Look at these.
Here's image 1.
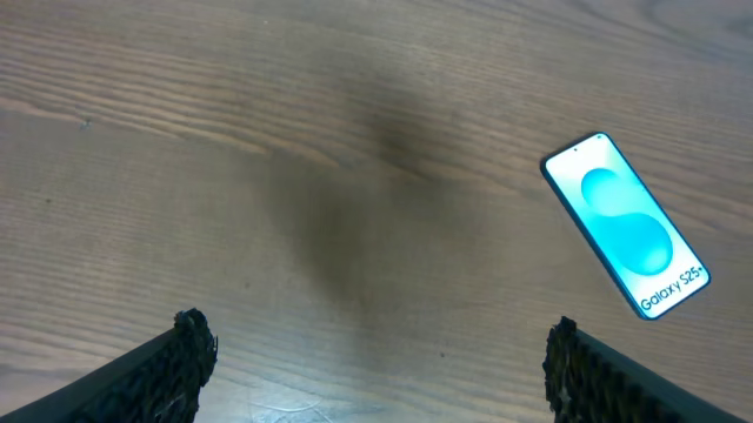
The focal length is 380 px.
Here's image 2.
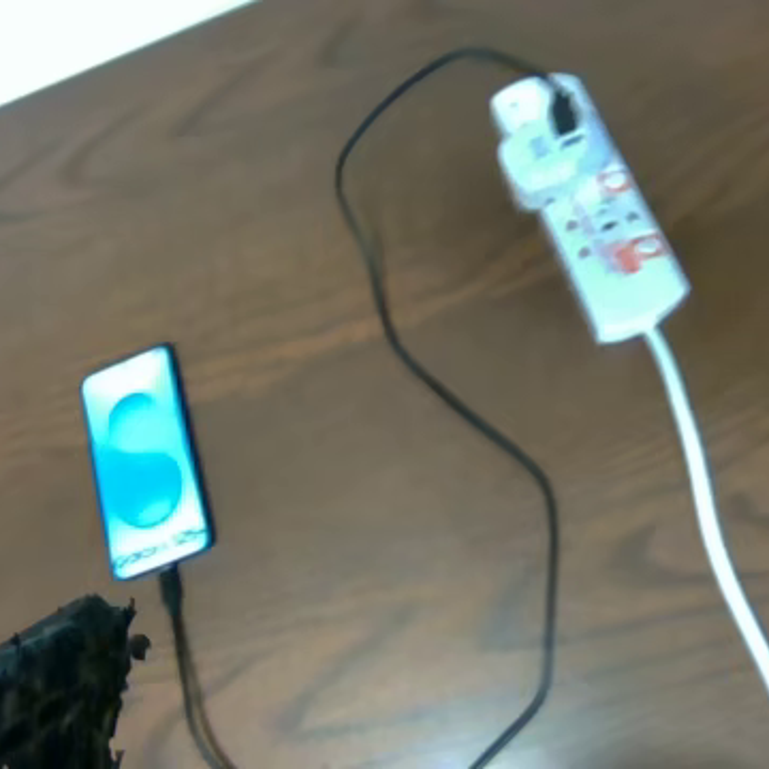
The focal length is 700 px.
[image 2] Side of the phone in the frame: left.
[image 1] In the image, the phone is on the right.
